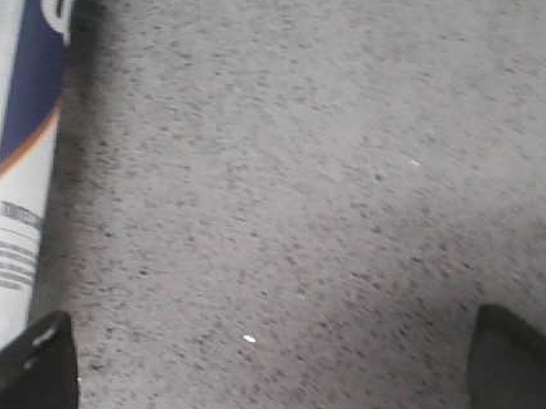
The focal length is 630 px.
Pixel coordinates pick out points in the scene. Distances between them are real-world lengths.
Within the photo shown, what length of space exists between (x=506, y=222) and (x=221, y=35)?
0.175 meters

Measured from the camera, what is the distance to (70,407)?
10.9 cm

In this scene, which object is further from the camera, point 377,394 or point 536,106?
point 536,106

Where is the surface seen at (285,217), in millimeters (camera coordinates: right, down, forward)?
(6, 6, 307)

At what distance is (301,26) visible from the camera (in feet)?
1.115

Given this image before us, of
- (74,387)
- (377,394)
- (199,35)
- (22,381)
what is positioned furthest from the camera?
(199,35)

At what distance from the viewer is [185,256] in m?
0.304

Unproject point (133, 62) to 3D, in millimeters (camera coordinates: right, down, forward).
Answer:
(-75, -76, 338)

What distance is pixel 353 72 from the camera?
33.0cm

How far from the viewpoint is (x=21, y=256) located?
0.869 ft

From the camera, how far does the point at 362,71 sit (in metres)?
0.330

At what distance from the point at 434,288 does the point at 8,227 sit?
187 mm

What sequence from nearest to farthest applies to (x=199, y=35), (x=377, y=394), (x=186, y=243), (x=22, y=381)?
(x=22, y=381) < (x=377, y=394) < (x=186, y=243) < (x=199, y=35)

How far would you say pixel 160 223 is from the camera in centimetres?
30.9

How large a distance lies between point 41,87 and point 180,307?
0.386ft

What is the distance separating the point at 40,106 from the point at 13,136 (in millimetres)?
22

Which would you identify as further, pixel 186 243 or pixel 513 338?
pixel 186 243

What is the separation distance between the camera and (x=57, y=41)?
297 mm

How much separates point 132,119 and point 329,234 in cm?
11.8

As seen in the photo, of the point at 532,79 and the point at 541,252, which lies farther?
the point at 532,79

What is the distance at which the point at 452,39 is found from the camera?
0.333 meters

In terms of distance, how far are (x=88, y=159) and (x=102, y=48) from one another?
65 millimetres

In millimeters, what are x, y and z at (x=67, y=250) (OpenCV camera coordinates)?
(-99, 22, 308)
